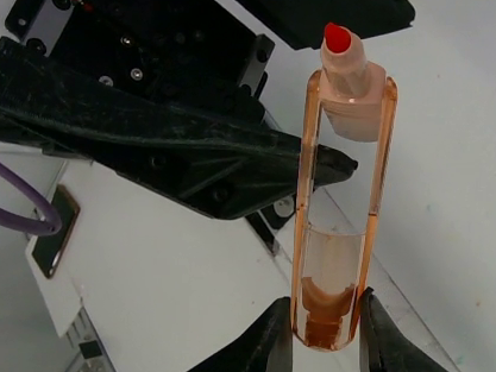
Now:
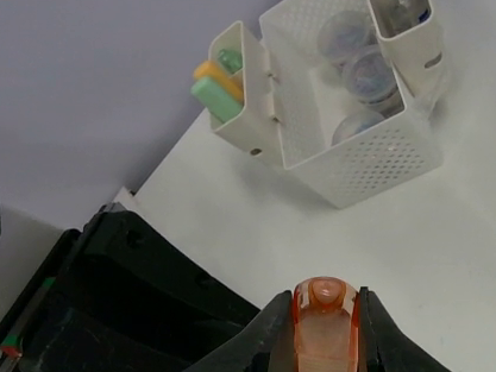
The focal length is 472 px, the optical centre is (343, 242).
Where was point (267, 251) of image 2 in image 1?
hidden
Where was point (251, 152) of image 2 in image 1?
out of view
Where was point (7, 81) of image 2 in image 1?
out of view
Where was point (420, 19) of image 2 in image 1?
out of view
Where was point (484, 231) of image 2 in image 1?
out of view
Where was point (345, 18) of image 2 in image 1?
out of view
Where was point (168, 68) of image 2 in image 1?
out of view
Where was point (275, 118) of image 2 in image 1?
out of view
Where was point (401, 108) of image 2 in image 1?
out of view
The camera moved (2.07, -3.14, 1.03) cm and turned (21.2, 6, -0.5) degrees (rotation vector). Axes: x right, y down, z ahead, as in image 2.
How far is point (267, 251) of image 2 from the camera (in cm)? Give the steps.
In image 1: hidden, so can't triangulate
Depth by eye ≈ 52.8 cm
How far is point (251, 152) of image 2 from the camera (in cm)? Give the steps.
In image 1: out of view, so can't triangulate
Depth by eye ≈ 44.1 cm
